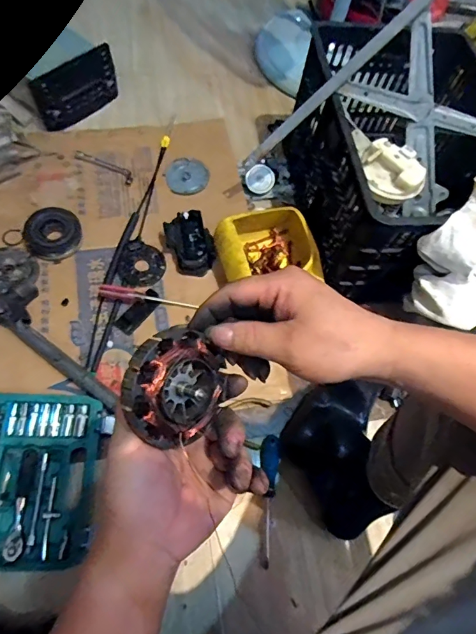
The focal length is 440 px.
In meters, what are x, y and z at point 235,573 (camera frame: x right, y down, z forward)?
(-0.004, 0.401, 0.684)

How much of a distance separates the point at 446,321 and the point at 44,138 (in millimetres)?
935

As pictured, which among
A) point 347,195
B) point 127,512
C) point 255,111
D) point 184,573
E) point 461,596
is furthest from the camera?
point 255,111

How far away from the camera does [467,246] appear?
0.672 metres

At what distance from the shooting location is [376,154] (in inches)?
29.23

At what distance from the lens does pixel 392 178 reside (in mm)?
743

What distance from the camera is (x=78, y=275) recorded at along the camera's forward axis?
34.30 inches

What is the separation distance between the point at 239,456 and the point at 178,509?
53mm

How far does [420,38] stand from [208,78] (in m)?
0.652

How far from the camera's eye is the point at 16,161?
3.147 feet

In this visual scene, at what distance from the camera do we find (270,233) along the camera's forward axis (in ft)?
3.048

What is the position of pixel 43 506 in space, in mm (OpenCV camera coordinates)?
(-297, 289, 669)

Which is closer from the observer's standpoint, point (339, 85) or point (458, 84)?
point (339, 85)

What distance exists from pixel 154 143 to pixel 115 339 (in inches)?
19.54

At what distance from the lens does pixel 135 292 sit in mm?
831

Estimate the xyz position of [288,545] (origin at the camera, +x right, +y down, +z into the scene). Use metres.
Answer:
(0.080, 0.364, 0.697)

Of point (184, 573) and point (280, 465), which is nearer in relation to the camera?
point (184, 573)

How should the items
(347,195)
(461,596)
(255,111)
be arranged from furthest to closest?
1. (255,111)
2. (347,195)
3. (461,596)

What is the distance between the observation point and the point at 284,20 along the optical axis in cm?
126.6

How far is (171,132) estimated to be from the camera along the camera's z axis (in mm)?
1041

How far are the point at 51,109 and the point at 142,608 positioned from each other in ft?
3.383

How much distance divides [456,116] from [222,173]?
488 millimetres

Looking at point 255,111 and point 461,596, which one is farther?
point 255,111
